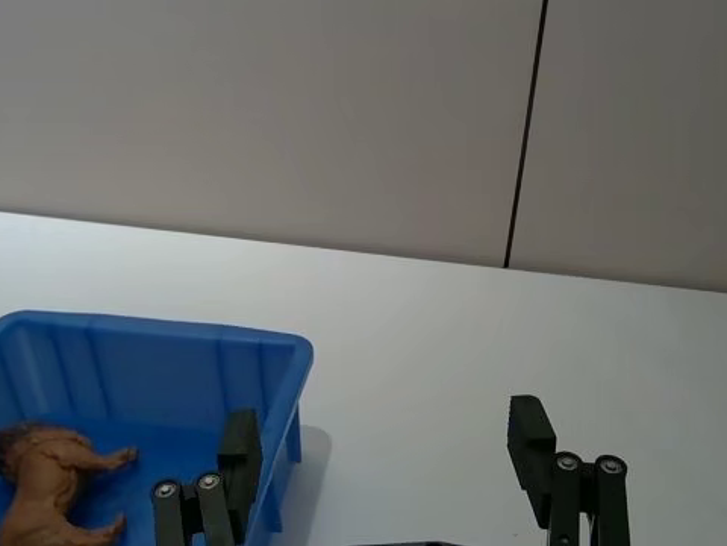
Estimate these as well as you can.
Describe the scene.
A blue plastic bin sits at the lower left with a brown toy animal lying inside it. Two black gripper fingers reach in from the bottom edge. Behind them is a plain, pale panel with a thin dark vertical seam.
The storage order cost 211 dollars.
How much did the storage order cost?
211 dollars
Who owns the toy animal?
Can't tell from the photo.
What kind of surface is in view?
It is a plain white, smooth flat surface.
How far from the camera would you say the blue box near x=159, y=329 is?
Around 325 millimeters.
